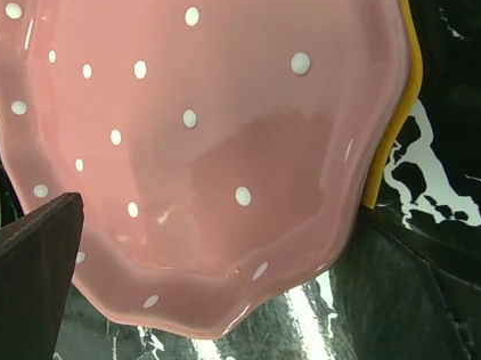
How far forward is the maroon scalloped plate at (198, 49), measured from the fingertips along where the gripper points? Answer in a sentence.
Projected onto the approach axis, the distance from the fingertips to the maroon scalloped plate comes to 1.6 inches.

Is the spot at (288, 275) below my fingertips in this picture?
Yes.

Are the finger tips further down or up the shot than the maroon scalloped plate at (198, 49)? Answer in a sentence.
The finger tips are further down in the shot.

